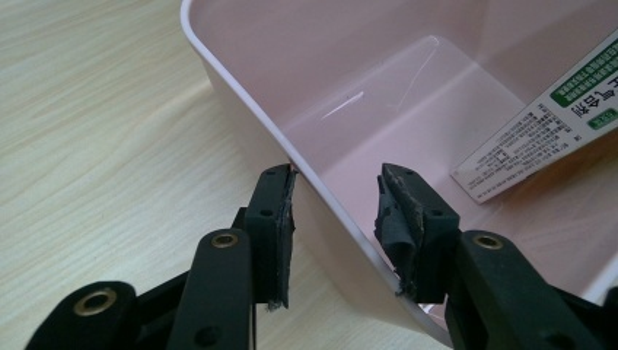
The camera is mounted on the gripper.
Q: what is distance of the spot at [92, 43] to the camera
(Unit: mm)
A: 270 mm
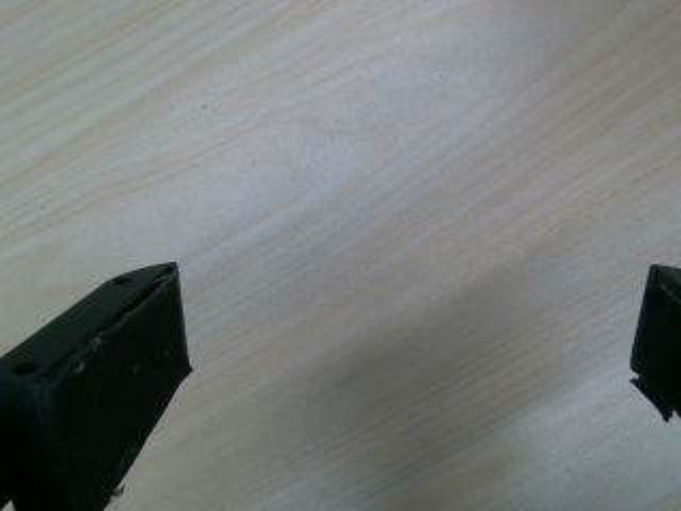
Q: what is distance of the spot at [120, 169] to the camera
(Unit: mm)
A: 159 mm
